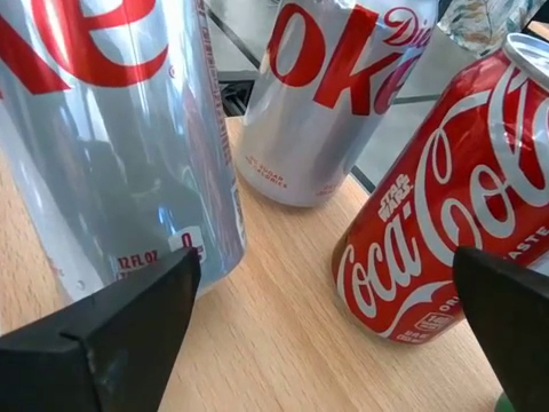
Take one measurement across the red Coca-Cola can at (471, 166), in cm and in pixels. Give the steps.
Physical span ≈ 5.9 cm
Edges: (431, 112), (539, 258)
Apparent span = √((539 − 431)² + (258 − 112)²) = 182 px
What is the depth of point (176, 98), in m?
0.10
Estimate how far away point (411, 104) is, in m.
2.63
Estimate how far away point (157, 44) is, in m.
0.09
